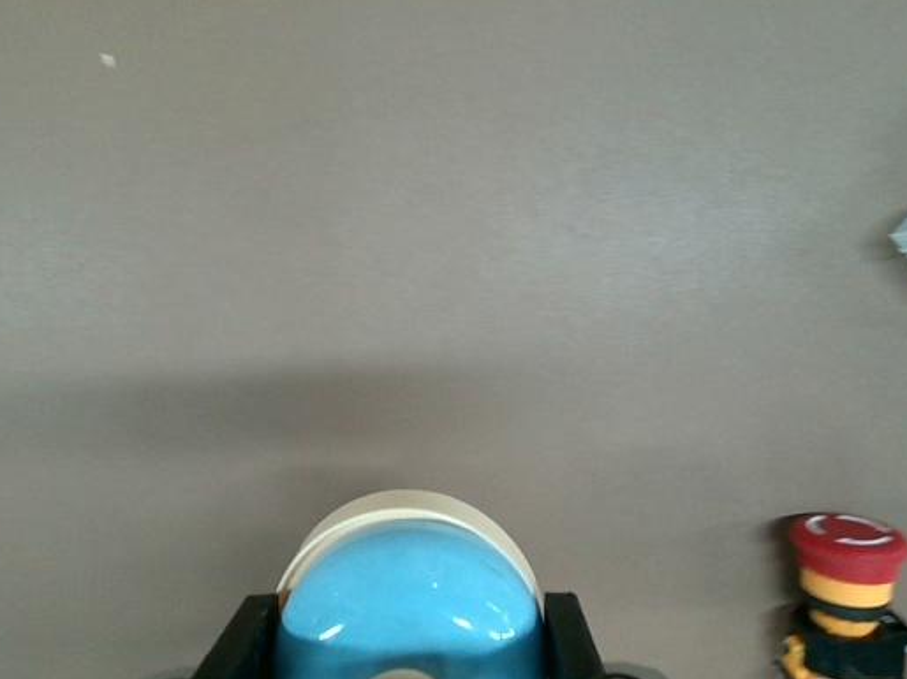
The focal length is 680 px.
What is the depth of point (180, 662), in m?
0.273
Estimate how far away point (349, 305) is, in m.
0.261
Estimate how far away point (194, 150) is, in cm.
25.8
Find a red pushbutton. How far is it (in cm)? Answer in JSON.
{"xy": [844, 620], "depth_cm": 24.1}
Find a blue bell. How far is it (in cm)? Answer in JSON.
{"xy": [411, 646], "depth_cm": 12.7}
